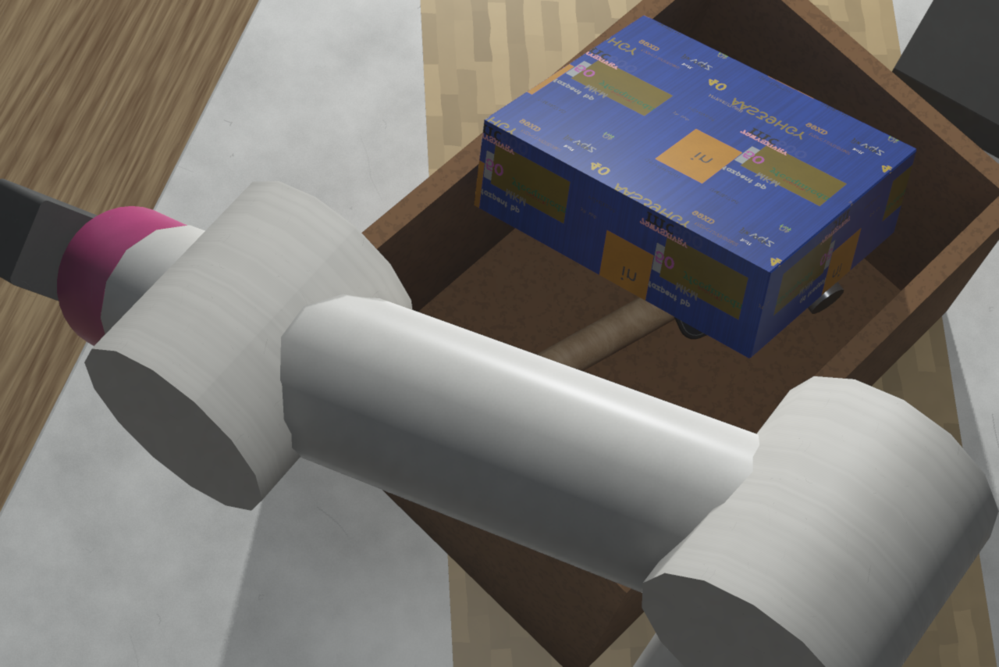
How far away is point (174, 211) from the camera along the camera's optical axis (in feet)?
4.83

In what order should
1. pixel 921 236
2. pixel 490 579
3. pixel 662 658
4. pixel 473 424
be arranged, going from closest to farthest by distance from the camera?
pixel 473 424 < pixel 662 658 < pixel 490 579 < pixel 921 236

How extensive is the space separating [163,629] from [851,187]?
496mm

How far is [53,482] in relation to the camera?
138.1 cm

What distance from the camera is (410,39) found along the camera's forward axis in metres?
1.56

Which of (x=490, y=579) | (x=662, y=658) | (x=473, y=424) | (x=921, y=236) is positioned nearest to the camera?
(x=473, y=424)

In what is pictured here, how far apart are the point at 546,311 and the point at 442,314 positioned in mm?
70

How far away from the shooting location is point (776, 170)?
50.05 inches

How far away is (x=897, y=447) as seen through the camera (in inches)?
30.73

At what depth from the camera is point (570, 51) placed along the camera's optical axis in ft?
5.15

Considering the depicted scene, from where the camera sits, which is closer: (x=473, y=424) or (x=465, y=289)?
(x=473, y=424)

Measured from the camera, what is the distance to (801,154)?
1.29 m

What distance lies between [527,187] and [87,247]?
38.3cm

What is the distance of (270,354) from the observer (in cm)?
85.1

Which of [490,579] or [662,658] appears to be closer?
[662,658]

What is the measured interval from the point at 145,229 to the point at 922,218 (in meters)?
0.66

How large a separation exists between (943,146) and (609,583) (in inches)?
14.55

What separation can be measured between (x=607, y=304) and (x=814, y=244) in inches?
10.73

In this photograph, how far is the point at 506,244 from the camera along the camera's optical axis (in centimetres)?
149.3

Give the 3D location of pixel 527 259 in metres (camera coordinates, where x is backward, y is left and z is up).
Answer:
(-1.490, -0.019, 0.050)

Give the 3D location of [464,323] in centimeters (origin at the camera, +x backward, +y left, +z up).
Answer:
(-146.3, 2.3, 0.7)

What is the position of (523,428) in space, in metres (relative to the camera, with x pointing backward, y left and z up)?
(-0.816, -0.009, -0.035)
